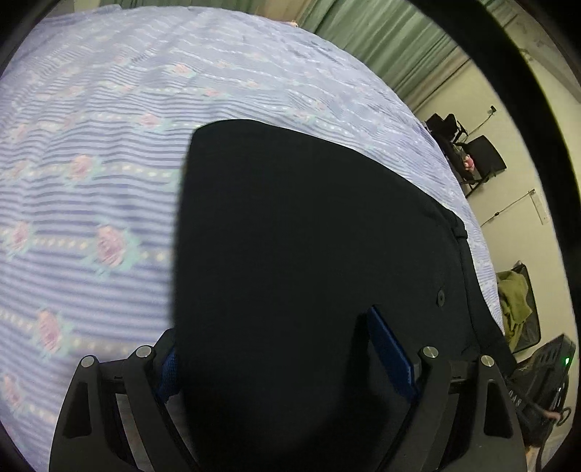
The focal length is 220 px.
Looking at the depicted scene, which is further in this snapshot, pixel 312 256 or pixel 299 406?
pixel 312 256

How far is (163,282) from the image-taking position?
0.098m

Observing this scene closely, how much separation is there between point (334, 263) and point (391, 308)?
0.173ft

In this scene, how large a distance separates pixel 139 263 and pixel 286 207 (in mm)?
88

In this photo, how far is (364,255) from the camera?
14.0 cm

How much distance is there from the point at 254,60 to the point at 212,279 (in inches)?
11.34

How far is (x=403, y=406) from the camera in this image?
0.349ft

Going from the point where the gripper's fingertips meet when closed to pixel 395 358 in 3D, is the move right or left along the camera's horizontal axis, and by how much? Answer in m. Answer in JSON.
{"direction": "right", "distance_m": 0.045}

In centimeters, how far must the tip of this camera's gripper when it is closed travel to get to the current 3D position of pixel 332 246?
4.4

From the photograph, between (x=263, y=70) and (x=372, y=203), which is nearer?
(x=372, y=203)

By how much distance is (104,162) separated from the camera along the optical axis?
9.5cm

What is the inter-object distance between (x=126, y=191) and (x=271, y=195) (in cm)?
8.7

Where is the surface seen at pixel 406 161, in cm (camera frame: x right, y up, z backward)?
(17.7, 12.7, -28.2)

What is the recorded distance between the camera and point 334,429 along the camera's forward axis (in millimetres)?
87

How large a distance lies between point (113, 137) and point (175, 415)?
0.168 meters

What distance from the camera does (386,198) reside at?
0.571 ft

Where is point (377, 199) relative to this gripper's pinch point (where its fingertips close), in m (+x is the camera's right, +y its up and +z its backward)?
(0.073, 0.074, -0.038)

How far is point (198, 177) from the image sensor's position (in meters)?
0.117

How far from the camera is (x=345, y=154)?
0.176 m

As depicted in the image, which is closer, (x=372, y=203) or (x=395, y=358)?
(x=395, y=358)

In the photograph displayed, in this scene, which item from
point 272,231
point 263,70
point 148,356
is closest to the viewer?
point 148,356

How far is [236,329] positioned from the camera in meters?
0.091

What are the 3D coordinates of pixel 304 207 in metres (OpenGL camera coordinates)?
(0.010, 0.024, -0.135)

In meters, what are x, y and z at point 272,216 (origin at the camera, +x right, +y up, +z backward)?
(-0.008, 0.017, -0.123)

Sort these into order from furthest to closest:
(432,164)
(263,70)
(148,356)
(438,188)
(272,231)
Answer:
(432,164) > (438,188) > (263,70) > (272,231) > (148,356)

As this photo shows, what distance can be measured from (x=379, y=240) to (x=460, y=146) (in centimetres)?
228.8

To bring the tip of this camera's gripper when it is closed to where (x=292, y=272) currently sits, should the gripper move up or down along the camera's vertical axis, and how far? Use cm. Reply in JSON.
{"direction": "up", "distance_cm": 2.2}
